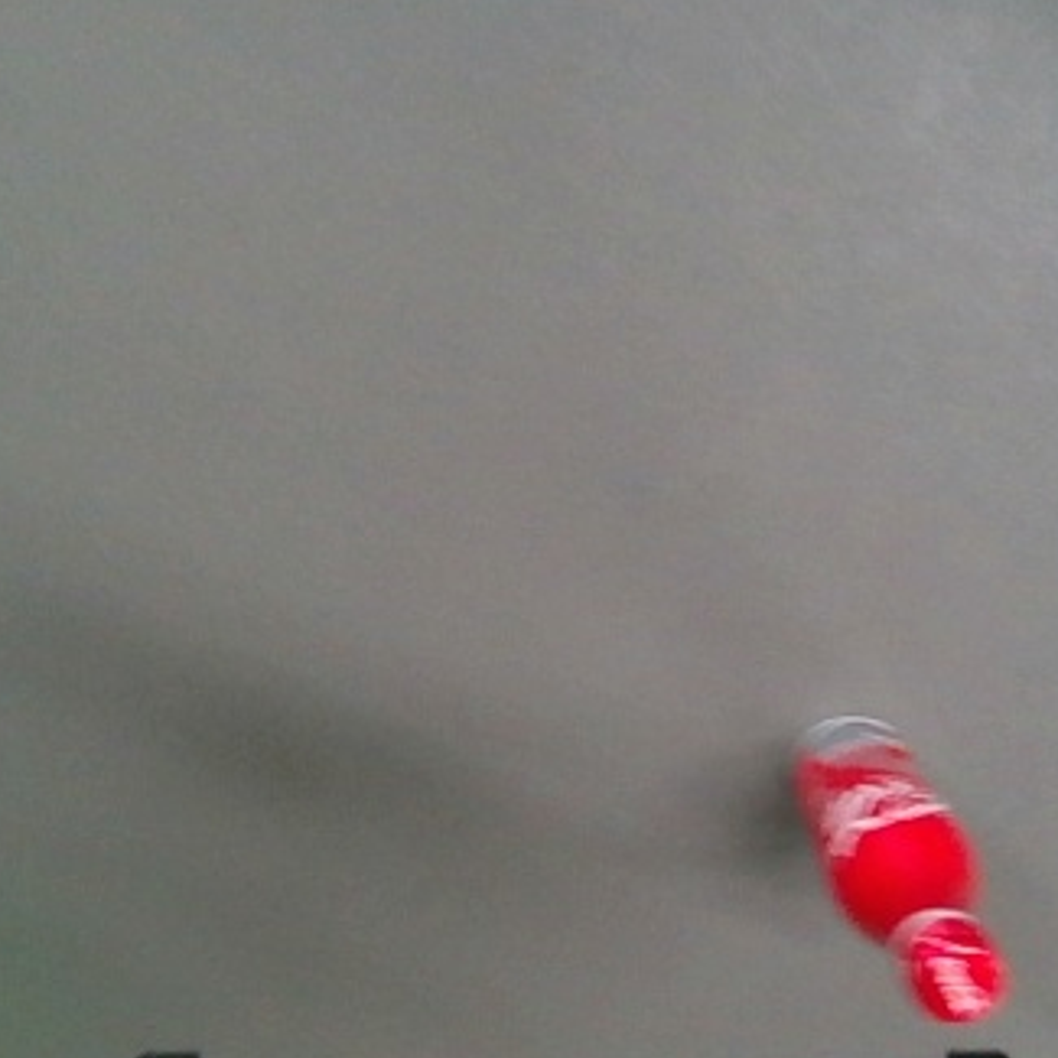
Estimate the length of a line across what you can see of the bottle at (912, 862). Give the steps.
True size ~ 5.1 cm
Edge pixels: (842, 911), (963, 828)
Apparent size = sqrt((963 - 842)**2 + (911 - 828)**2) = 147 px
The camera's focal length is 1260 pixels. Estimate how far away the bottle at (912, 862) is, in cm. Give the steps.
Distance = focal length * true size / apparent size = 1260 * 5.1 / 147 = 43.7 cm
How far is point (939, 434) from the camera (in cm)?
51.5
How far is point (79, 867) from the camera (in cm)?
54.3
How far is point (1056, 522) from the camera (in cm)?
52.6
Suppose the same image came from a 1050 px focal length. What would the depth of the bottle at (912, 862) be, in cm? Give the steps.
Distance = focal length * true size / apparent size = 1050 * 5.1 / 147 = 36.4 cm
